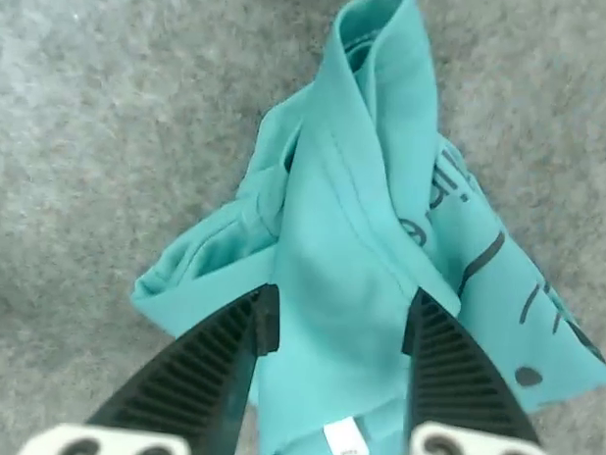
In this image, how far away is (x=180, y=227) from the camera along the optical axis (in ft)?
0.616

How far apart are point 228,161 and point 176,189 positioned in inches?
0.98

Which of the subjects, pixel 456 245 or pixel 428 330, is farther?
pixel 456 245

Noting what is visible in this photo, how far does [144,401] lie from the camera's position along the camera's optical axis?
85 mm

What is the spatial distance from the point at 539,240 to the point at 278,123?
0.425 ft

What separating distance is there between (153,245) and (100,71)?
2.82 inches

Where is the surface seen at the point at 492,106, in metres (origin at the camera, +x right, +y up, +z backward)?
(0.073, 0.047, -0.172)

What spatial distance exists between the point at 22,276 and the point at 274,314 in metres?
0.130

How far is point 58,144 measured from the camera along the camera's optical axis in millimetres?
175

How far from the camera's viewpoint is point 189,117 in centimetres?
17.4

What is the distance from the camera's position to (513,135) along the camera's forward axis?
17.8 centimetres

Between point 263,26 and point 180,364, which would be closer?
point 180,364

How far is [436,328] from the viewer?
0.111 meters

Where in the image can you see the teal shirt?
[379,187]

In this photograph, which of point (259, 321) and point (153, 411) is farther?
point (259, 321)

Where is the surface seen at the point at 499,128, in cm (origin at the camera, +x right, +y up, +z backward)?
(7.7, 3.9, -17.7)

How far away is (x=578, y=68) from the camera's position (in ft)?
0.556

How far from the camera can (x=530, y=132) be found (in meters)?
0.178
